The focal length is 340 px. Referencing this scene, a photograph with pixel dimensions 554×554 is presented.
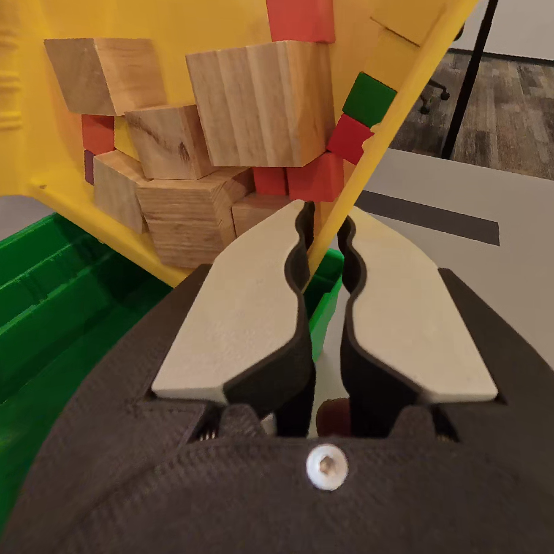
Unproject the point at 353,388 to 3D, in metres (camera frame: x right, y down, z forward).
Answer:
(0.017, 0.023, 0.076)

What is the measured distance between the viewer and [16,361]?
11.29 inches

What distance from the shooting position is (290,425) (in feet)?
0.824

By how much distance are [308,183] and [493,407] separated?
12.5cm

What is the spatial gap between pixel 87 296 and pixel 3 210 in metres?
0.239

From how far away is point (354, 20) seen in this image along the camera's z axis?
0.410 ft

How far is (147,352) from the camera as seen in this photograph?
7.7cm

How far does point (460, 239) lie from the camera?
0.371 m

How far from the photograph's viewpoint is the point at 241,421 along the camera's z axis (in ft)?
0.206

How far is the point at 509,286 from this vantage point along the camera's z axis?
32.0 centimetres

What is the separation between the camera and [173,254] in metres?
0.196

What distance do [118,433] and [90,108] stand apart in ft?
0.589

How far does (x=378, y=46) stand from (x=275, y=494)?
0.461 feet

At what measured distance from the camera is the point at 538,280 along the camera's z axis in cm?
32.2

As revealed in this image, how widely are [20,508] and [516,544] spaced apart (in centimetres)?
6.7

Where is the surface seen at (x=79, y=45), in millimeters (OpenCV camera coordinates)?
(-95, -114, 168)

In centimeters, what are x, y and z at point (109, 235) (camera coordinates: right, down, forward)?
(-9.2, -2.6, 20.6)

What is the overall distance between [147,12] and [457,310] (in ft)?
0.688
